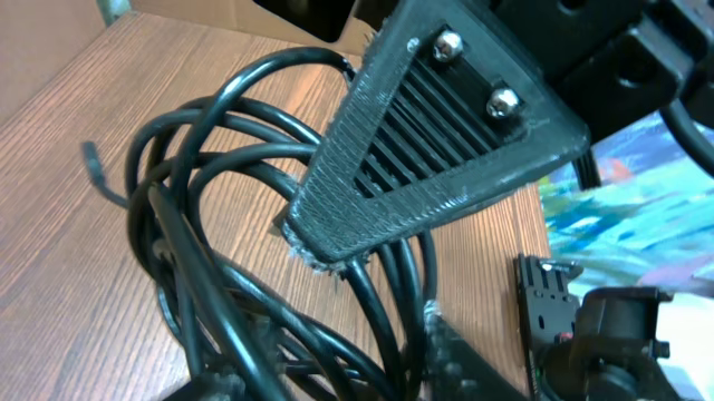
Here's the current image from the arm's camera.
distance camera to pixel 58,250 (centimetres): 41.9
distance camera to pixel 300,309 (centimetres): 42.1
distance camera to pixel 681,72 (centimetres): 7.7
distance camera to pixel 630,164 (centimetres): 85.2
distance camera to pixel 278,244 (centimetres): 46.3
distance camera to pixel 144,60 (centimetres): 62.8
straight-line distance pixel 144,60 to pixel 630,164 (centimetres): 105.7
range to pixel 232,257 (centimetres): 44.3
